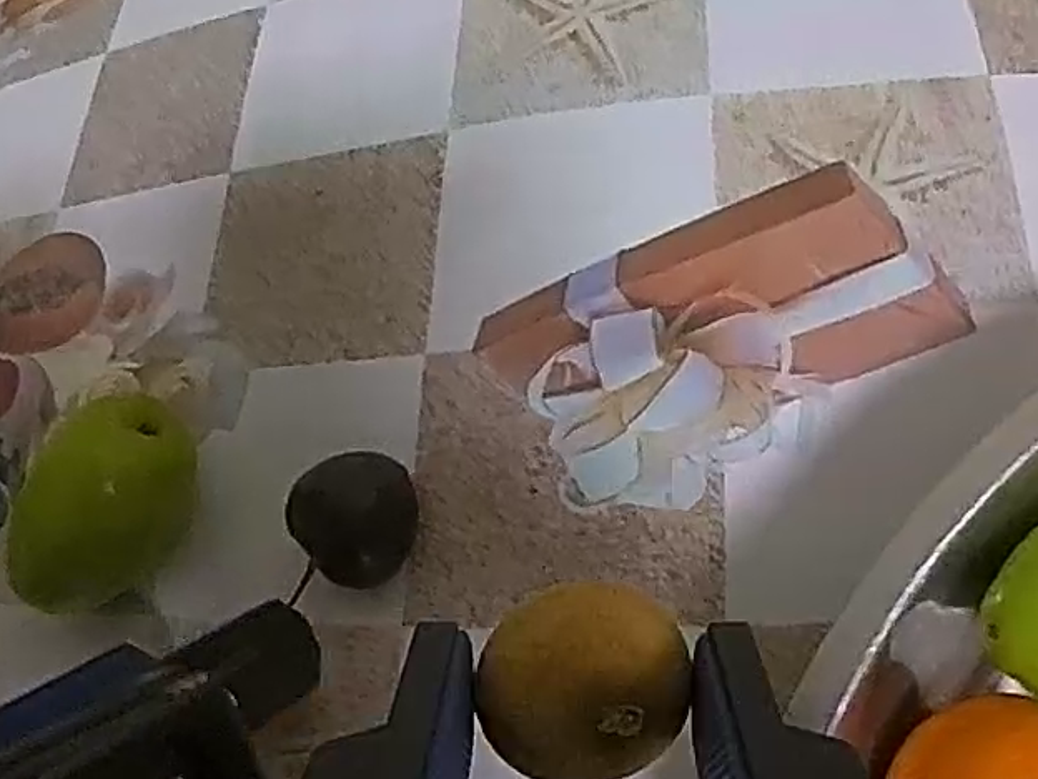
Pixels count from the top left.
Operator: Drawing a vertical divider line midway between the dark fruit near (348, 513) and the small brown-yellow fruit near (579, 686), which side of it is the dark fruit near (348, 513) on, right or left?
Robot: Left
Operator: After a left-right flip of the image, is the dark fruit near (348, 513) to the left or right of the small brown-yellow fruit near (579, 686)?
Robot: Right
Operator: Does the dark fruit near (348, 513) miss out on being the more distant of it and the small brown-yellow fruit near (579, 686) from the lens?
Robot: No
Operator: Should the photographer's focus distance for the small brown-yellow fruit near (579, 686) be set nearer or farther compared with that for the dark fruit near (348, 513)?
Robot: Nearer
